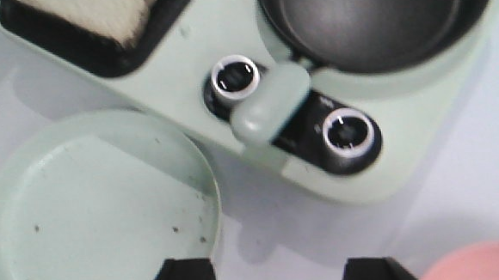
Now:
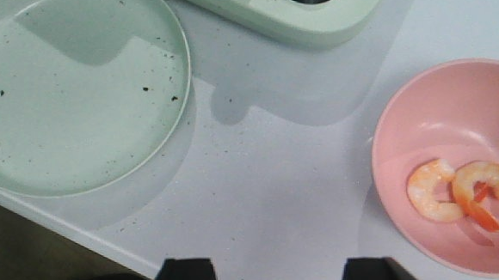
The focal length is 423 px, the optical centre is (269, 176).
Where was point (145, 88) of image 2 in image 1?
[175, 229]
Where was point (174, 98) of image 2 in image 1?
[202, 240]
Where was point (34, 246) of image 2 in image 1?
out of view
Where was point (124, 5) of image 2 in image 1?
[158, 143]
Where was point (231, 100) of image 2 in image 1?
[258, 243]
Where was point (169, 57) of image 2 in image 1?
[200, 197]
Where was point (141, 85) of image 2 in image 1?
[171, 225]
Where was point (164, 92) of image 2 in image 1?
[193, 233]
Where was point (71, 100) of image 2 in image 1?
[104, 238]
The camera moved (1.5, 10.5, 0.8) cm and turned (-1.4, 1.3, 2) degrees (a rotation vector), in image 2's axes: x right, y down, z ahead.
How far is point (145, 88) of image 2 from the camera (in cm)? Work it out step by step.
Same point in image 1: (175, 229)
Lens distortion: small
Corrected for the turn = (175, 229) rotated by (1.4, -1.3, -2) degrees = (167, 222)
Shift in y = 222 - 88 = 134 px
Pixels from centre = 222 - 176 = 46 px
Depth = (focal length * move down - pixels from centre * move ahead) / shift = (423 * 10.5 - 46 * 0.8) / 134 = (4441.5 - 36.8) / 134 = 4404.7 / 134 = 32.9 cm
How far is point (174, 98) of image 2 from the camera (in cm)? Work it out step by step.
Same point in image 1: (202, 240)
Lens distortion: small
Corrected for the turn = (202, 240) rotated by (1.4, -1.3, -2) degrees = (194, 232)
Shift in y = 232 - 98 = 134 px
Pixels from centre = 232 - 176 = 56 px
Depth = (focal length * move down - pixels from centre * move ahead) / shift = (423 * 10.5 - 56 * 0.8) / 134 = (4441.5 - 44.8) / 134 = 4396.7 / 134 = 32.8 cm
